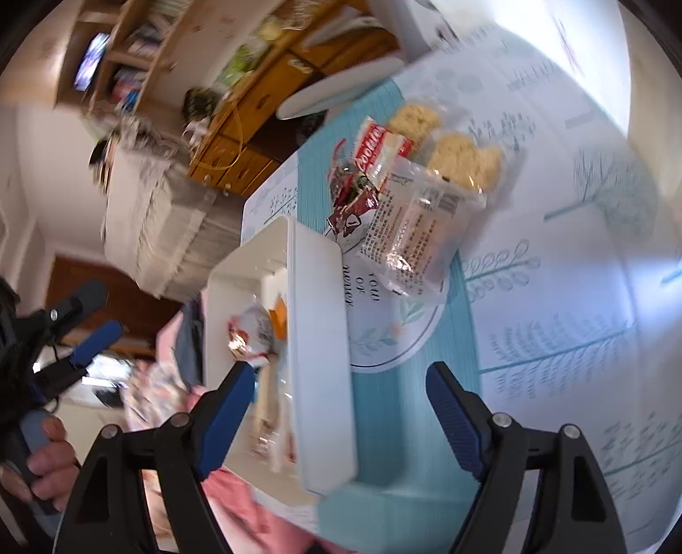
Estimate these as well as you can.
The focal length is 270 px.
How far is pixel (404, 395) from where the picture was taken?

25 centimetres.

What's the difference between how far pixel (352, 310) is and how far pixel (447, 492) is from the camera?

Roughly 14 centimetres.

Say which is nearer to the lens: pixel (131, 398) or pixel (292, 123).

Should be pixel (131, 398).

